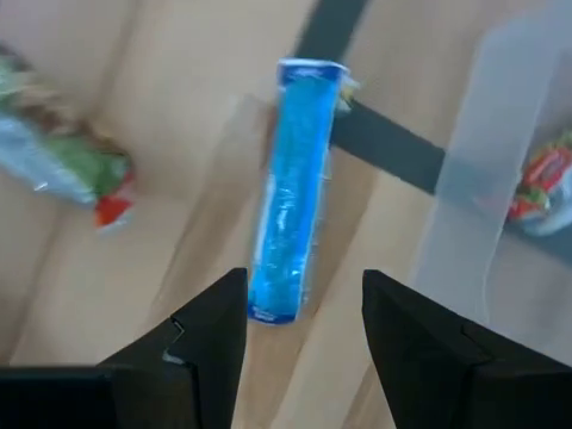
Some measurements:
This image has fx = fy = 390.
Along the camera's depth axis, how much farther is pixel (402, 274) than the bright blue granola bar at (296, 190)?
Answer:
2.0 inches
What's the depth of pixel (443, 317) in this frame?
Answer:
3.0 inches
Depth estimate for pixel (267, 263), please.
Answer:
7.1 inches
